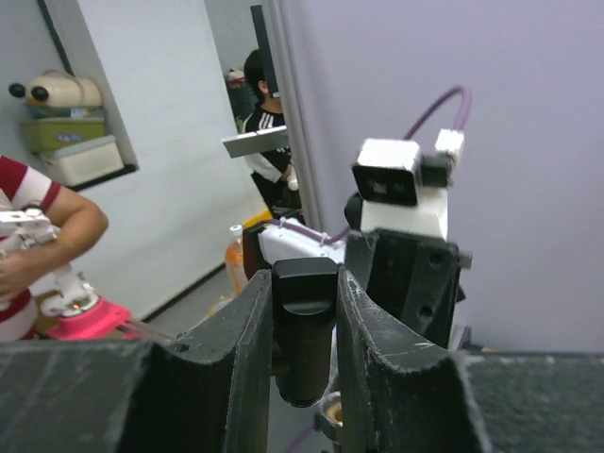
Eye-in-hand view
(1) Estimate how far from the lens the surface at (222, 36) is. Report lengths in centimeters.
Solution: 274.6cm
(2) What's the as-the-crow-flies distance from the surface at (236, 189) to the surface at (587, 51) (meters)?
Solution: 2.565m
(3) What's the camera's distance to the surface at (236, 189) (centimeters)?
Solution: 285.8cm
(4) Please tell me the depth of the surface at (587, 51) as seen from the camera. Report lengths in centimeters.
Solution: 46.2cm
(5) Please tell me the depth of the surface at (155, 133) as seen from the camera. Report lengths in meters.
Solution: 2.293m
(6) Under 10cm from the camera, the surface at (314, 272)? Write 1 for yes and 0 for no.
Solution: 0
